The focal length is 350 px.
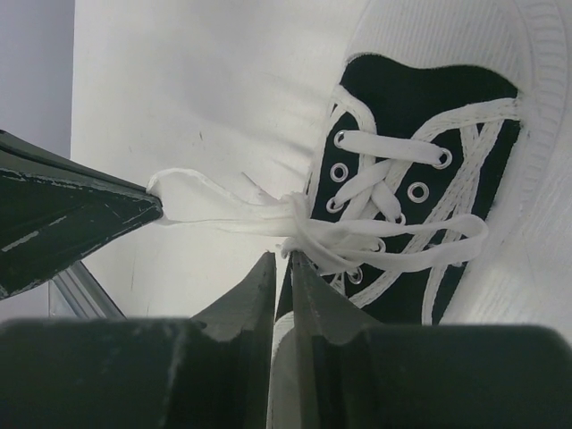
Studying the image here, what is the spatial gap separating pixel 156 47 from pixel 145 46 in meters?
0.022

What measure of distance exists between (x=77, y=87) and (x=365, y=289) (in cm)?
48.9

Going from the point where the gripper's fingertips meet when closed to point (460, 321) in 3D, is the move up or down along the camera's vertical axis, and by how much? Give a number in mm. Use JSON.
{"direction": "down", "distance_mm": 36}

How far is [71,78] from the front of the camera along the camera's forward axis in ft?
1.708

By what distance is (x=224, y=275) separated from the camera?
30.6 cm

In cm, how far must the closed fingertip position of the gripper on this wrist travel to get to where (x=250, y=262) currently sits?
13.6

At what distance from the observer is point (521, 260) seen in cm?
16.1

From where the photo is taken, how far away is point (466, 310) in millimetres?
180

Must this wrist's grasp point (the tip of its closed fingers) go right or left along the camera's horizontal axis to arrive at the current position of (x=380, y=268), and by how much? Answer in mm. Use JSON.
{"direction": "right", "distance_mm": 38}

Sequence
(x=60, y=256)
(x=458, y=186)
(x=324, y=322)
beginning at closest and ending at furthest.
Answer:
(x=324, y=322)
(x=458, y=186)
(x=60, y=256)

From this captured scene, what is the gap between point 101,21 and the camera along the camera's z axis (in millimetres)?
394

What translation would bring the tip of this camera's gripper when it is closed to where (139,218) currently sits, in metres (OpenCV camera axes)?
(-0.077, -0.018, 0.037)

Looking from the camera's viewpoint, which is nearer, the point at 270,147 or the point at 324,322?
the point at 324,322

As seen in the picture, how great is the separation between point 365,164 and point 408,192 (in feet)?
0.070

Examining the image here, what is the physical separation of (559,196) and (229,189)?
215 mm

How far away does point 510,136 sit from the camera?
0.127 m

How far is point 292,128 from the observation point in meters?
0.236

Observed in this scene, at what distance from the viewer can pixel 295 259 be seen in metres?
0.133

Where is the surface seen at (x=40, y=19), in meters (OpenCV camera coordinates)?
(-0.337, -0.273, 0.473)

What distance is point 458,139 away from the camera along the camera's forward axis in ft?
0.437

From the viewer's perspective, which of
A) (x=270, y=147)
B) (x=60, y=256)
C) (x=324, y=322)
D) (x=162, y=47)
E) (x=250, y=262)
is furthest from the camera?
(x=162, y=47)

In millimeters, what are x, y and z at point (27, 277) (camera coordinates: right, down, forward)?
(-123, 28, 163)

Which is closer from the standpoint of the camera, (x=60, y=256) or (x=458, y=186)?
(x=458, y=186)

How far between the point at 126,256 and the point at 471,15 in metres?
0.422

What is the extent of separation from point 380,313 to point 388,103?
8.9cm

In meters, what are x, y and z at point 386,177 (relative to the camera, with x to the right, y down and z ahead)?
(0.042, -0.018, 0.147)
